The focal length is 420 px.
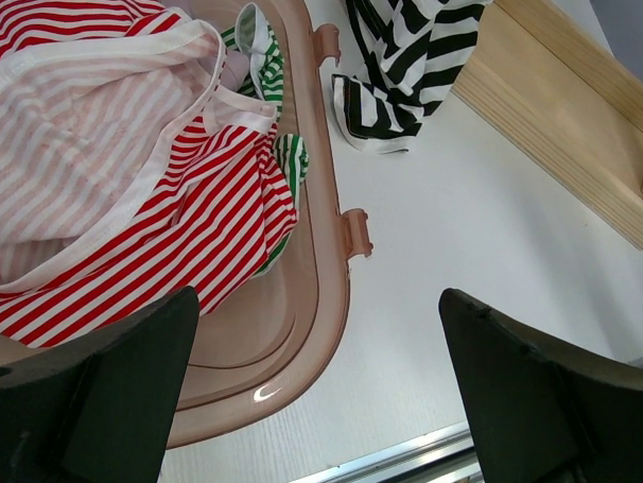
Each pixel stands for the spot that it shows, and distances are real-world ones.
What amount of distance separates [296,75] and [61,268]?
0.246 metres

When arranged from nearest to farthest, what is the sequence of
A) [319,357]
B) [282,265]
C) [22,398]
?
[22,398], [319,357], [282,265]

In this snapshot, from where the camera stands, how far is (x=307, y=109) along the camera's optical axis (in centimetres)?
36.0

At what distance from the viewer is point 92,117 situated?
250mm

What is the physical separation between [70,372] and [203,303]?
19.9 centimetres

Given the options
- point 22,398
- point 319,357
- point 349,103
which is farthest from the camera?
point 349,103

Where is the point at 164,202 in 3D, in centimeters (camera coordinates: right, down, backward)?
(-9.6, -2.4, -25.5)

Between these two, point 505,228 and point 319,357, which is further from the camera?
point 505,228

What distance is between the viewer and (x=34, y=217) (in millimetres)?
244

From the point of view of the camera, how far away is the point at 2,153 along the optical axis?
0.239m

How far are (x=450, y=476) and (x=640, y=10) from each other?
2.934ft

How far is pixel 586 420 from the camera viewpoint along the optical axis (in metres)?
0.067

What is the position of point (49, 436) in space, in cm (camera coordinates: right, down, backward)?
(-4.5, 3.2, -6.8)

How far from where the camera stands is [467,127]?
556 millimetres

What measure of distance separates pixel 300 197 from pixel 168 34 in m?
0.151

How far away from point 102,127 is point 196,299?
164mm

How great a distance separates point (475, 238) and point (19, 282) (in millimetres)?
449

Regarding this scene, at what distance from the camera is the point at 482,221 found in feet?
1.683

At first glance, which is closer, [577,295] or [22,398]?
[22,398]

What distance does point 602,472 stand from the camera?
66 mm

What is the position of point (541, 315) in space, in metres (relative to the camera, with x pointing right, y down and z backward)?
(0.269, 0.091, -0.498)

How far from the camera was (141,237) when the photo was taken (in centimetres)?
25.1

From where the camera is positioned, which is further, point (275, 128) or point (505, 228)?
point (505, 228)
